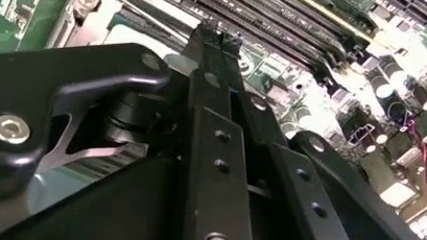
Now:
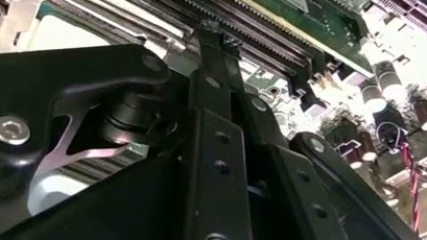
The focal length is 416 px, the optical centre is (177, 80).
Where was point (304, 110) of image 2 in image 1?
[330, 95]
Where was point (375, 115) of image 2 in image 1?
[384, 100]
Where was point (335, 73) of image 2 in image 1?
[354, 62]
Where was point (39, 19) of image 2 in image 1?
[109, 29]
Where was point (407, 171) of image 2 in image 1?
[414, 149]
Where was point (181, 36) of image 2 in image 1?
hidden
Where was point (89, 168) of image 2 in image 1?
hidden
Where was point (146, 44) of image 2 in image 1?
hidden
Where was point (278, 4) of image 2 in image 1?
out of view
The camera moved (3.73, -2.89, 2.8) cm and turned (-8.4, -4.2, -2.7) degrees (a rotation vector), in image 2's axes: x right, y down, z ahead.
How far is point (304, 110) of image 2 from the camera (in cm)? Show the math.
Match in image 1: (330, 95)
Lens distortion: small
Corrected for the turn = (330, 95) rotated by (8.4, 4.2, 2.7) degrees = (367, 42)
Disparity in y = 42 − 110 = -68 px
Pixels from centre = 42 − 80 = -38 px
Depth = (focal length × move down − pixels from centre × move ahead) ÷ disparity = (416 × (-2.89) − (-38) × 2.8) ÷ (-68) = (-1202.24 − (-106.4)) ÷ (-68) = -1095.84 ÷ (-68) = 16.1 cm
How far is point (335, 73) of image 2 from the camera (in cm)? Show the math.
Match in image 1: (354, 62)
Lens distortion: small
Corrected for the turn = (354, 62) rotated by (8.4, 4.2, 2.7) degrees = (397, 8)
Disparity in y = 8 − 73 = -65 px
Pixels from centre = 8 − 80 = -72 px
Depth = (focal length × move down − pixels from centre × move ahead) ÷ disparity = (416 × (-2.89) − (-72) × 2.8) ÷ (-65) = (-1202.24 − (-201.6)) ÷ (-65) = -1000.64 ÷ (-65) = 15.4 cm
